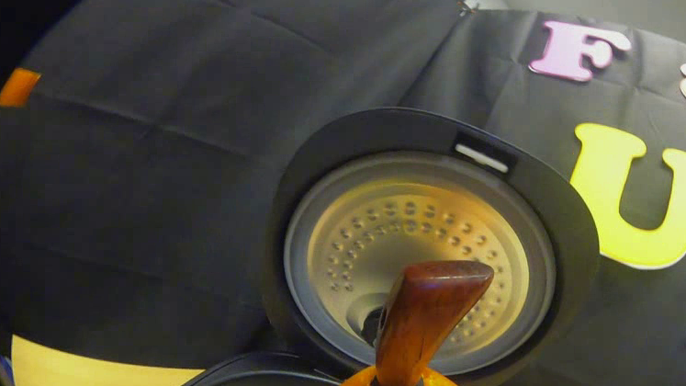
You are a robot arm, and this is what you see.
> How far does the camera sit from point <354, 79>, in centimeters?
94.9 centimeters
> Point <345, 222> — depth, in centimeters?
19.9 centimeters
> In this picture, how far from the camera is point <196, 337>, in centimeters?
73.5 centimeters
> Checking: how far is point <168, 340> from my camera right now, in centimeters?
67.7 centimeters
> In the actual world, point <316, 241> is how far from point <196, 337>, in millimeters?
830 millimeters
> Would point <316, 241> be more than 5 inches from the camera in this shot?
Yes
